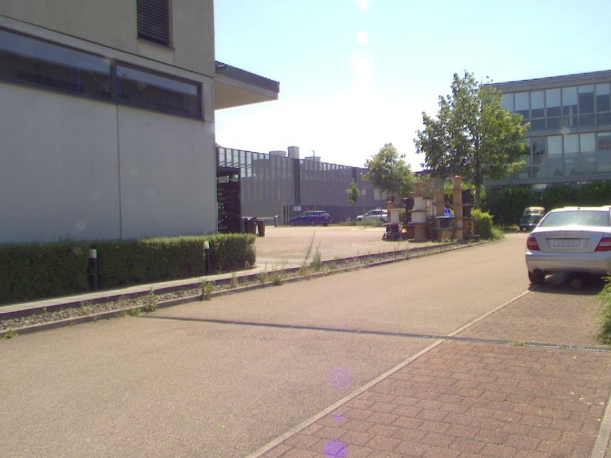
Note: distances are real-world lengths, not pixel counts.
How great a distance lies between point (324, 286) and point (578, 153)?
1517 inches

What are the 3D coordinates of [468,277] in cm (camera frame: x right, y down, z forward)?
(366, 106, 1294)

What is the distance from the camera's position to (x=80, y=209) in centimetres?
1208

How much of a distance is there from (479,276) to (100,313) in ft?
26.7

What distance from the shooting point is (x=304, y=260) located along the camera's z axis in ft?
57.4

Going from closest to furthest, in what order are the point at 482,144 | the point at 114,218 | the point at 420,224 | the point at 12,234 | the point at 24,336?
the point at 24,336 → the point at 12,234 → the point at 114,218 → the point at 420,224 → the point at 482,144

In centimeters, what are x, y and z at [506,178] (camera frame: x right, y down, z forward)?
(1634, -391, 4652)

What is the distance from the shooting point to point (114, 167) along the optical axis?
42.0ft

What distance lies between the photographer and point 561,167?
44.7 m

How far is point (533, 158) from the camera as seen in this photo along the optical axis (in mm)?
45611

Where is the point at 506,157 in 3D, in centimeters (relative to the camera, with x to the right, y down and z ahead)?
(1444, -495, 4114)

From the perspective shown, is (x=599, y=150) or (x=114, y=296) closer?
(x=114, y=296)

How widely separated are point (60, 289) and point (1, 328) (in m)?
2.30

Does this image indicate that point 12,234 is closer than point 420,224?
Yes

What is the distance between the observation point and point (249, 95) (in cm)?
1734

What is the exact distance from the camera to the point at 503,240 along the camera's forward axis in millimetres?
28108

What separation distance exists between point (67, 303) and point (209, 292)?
8.40 ft

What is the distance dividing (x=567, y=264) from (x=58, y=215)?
955 cm

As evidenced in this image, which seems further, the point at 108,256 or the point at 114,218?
the point at 114,218

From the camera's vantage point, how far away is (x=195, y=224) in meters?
14.8

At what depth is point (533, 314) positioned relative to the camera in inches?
315

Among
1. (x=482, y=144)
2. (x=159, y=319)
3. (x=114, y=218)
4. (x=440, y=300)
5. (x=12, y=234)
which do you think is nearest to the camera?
(x=159, y=319)

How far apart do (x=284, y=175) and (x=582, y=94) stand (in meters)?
43.1
